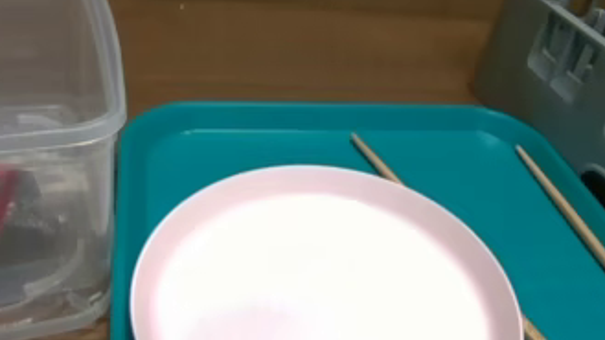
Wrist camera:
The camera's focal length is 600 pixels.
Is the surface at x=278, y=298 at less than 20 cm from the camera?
No.
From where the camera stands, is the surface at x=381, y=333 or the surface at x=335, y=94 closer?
The surface at x=381, y=333.
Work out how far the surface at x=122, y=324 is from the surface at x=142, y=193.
9.7 cm.
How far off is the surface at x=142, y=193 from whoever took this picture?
34.7 cm.
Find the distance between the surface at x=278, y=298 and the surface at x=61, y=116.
18.9 cm.
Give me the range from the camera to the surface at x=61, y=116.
38.5 cm.
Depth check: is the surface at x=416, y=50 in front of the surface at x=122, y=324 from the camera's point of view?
No.
